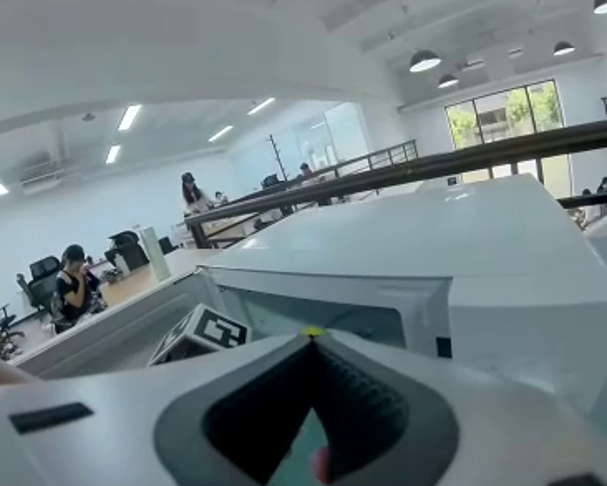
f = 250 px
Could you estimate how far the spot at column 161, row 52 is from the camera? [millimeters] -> 1923 millimeters.
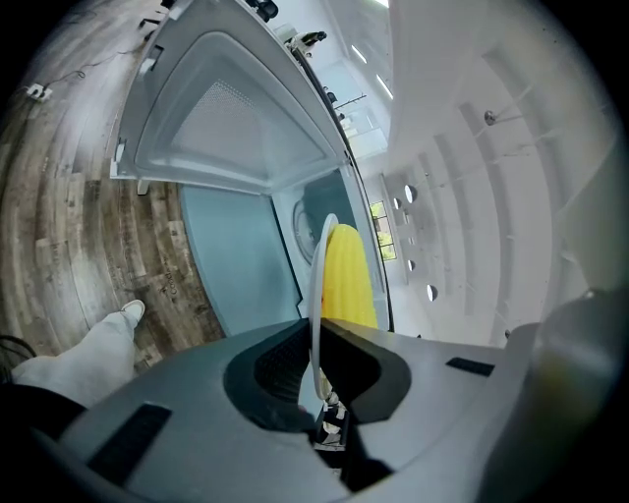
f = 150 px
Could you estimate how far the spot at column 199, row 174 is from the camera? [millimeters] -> 192 millimeters.
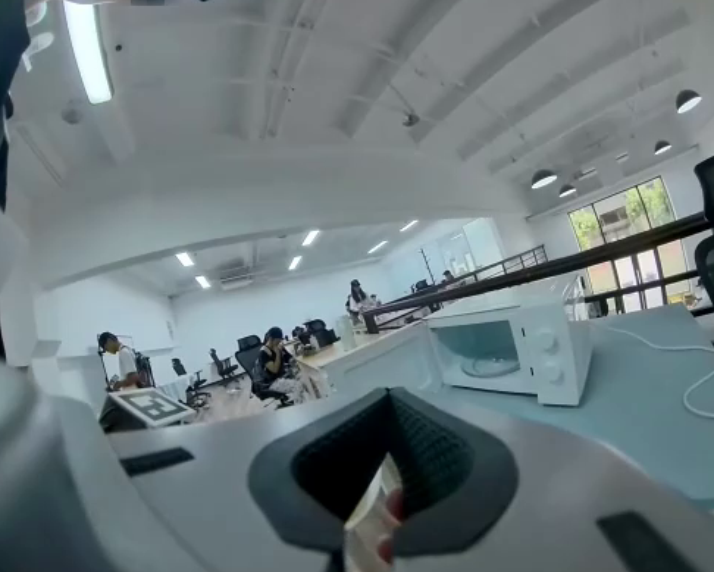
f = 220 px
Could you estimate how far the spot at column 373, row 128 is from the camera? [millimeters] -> 3224 millimeters.
